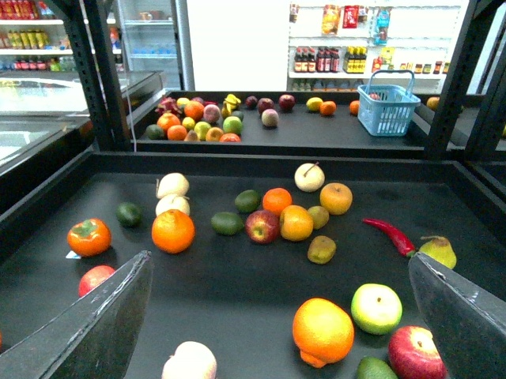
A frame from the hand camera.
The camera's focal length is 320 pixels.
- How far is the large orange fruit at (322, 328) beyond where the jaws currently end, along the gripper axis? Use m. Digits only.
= 0.229
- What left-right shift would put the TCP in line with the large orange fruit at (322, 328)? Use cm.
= 9.5 to the right
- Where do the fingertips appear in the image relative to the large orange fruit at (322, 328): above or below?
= above
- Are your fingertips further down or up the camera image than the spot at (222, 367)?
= up
